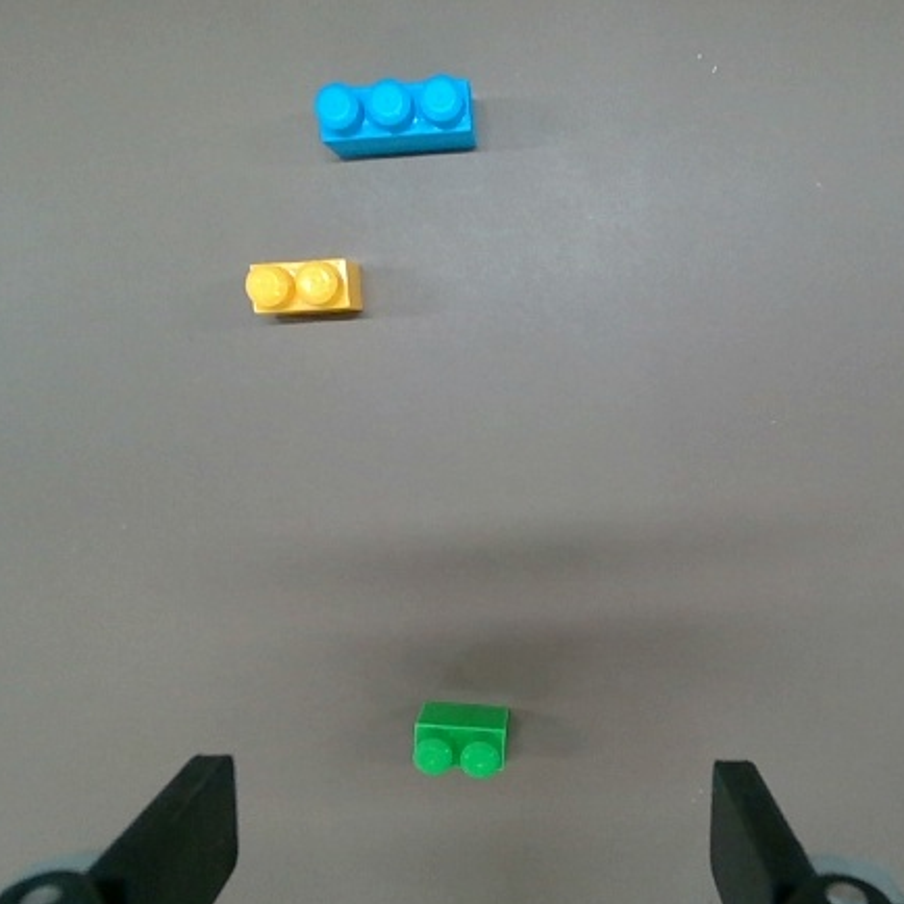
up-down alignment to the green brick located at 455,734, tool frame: 152 millimeters down
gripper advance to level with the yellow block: 353 millimeters
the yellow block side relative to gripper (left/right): Left
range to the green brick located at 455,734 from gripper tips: 409 millimeters
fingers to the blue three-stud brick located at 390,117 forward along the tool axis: 346 millimeters
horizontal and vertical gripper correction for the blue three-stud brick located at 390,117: 74 millimeters to the left, then 247 millimeters up
